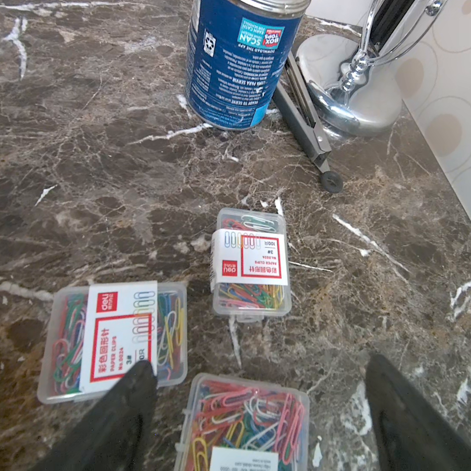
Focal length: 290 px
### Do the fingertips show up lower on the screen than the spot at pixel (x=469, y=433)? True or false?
False

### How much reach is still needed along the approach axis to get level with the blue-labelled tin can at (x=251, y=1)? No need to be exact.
About 16 cm

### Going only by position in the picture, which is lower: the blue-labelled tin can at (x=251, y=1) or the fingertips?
The fingertips

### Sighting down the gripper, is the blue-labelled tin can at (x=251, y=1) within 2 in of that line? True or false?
False

